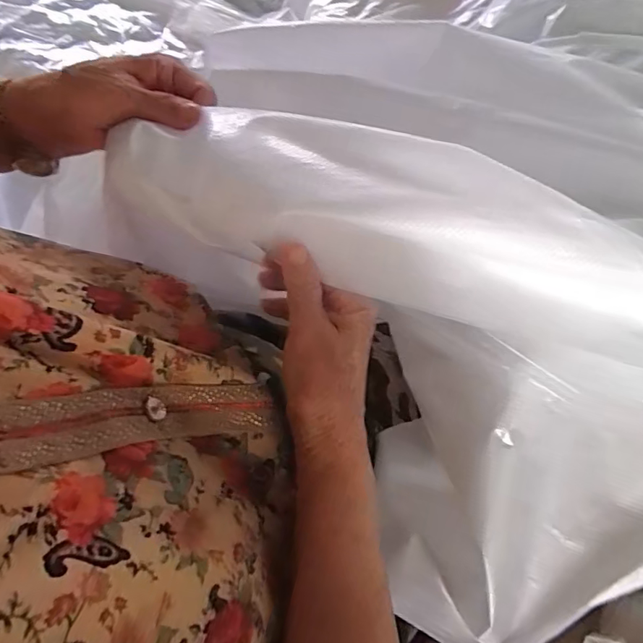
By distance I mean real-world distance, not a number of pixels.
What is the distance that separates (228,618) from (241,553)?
28 mm

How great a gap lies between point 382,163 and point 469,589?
27.7 centimetres

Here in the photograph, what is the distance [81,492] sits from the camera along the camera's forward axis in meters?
0.218

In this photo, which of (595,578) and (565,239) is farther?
(595,578)

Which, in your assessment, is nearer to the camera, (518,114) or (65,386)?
(65,386)

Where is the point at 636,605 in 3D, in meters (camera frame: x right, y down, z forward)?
(0.288, 0.258, 0.463)

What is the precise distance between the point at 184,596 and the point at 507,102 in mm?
399

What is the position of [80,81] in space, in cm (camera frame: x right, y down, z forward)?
(-15.5, -15.5, 31.4)

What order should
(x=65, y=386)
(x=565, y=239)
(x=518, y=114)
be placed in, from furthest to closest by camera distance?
(x=518, y=114)
(x=565, y=239)
(x=65, y=386)

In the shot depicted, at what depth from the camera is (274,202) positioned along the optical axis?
26.0 centimetres

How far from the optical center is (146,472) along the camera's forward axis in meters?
0.243

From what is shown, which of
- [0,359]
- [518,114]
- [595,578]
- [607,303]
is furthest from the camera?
[518,114]

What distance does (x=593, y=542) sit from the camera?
1.077 feet

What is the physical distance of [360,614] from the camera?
26.2 centimetres

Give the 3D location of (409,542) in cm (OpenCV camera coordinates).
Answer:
(6.3, 15.6, 36.4)

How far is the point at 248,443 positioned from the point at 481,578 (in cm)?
18.1

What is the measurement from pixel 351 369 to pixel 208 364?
0.258 ft

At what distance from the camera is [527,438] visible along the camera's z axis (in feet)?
1.052

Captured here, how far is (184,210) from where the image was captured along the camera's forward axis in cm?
32.2

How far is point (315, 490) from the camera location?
281 mm

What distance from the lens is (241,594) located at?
0.252 meters

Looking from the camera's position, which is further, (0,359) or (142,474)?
(142,474)

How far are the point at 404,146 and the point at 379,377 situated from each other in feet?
0.903
